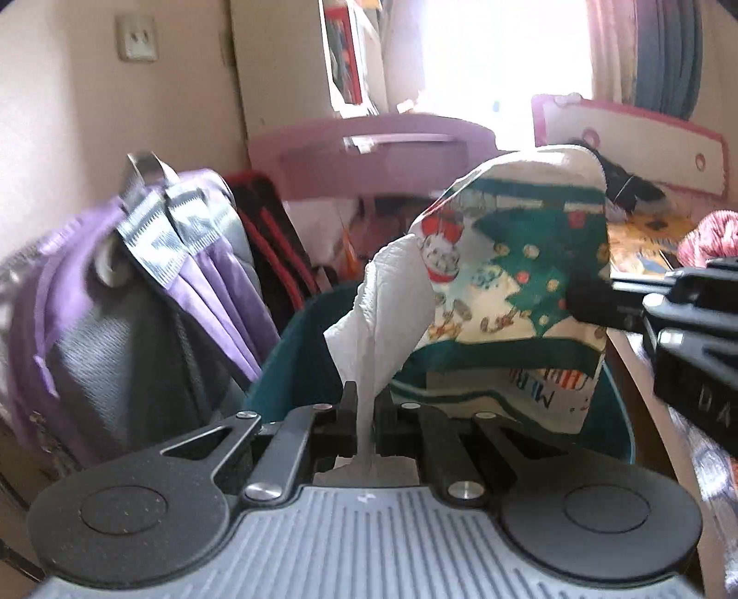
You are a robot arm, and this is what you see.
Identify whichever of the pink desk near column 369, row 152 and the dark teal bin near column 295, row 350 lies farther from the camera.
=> pink desk
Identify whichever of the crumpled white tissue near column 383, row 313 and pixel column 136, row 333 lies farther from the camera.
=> pixel column 136, row 333
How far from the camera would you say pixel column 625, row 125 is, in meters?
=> 1.311
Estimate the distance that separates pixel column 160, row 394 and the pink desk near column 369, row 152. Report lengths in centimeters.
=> 59.7
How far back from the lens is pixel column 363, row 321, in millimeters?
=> 127
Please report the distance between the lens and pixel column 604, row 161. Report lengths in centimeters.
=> 128.4
